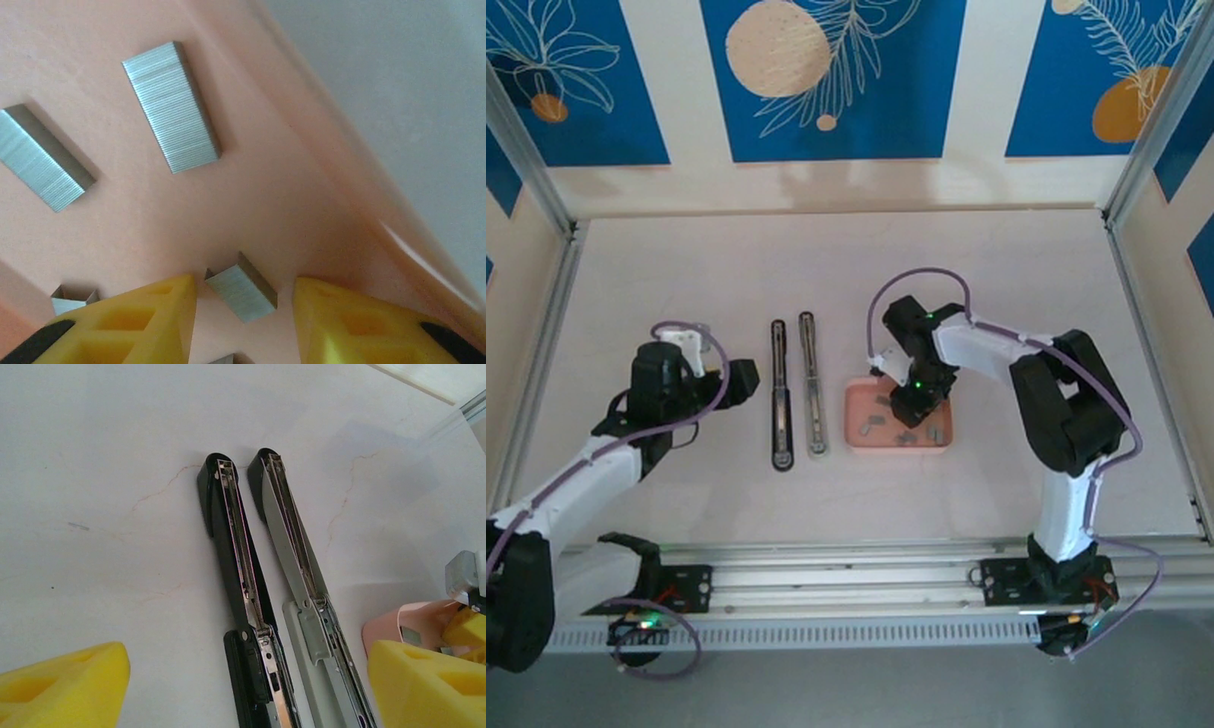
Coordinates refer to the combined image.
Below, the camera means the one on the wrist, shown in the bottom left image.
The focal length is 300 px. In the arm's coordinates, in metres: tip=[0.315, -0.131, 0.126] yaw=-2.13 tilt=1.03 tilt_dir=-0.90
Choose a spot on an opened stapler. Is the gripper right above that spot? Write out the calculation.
Opened stapler: at (292, 542)
Going straight down, the gripper lands at: (160, 680)
Error right in the image ≈ 0.087 m
Error up in the image ≈ 0.103 m
Image right, in the arm's axes = (cos(yaw), sin(yaw)) = (cos(-2.13), sin(-2.13)) = (-0.531, -0.848)
Image up, in the arm's axes = (-sin(yaw), cos(yaw)) = (0.848, -0.531)
Move = error right * image right + error up * image up = 0.087 * (-0.531, -0.848) + 0.103 * (0.848, -0.531) = (0.041, -0.128) m
New position = tip + move = (0.315, -0.131) + (0.041, -0.128) = (0.356, -0.259) m
Length of the move = sqrt(0.041^2 + (-0.128)^2) = 0.134 m
Lined up (within 0.02 m)? 0.134 >= 0.02, so no
